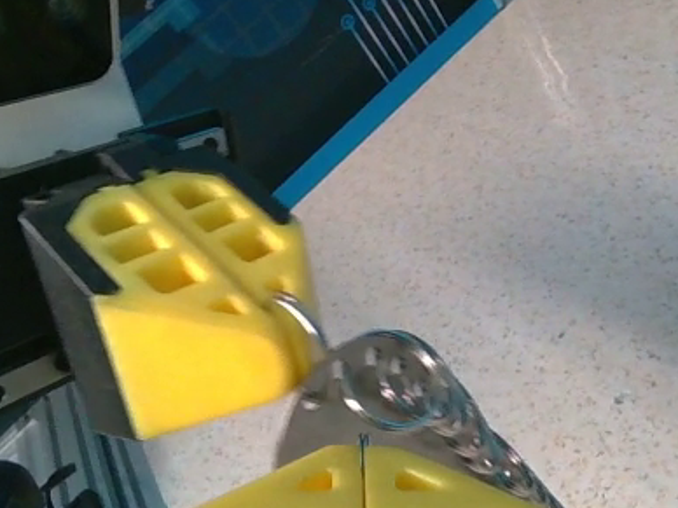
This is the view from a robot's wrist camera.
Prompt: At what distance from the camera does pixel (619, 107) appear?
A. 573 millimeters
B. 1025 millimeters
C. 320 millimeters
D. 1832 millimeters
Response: A

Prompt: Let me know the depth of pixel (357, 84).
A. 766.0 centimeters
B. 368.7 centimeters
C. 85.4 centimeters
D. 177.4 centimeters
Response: C

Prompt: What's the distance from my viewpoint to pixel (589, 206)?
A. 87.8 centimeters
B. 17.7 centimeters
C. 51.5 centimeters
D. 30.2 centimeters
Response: C

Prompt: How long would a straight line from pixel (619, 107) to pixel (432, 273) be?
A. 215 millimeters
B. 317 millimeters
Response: A

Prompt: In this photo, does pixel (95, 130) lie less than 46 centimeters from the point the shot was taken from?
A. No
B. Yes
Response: B

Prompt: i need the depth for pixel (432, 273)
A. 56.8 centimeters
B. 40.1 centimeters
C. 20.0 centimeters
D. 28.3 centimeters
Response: A

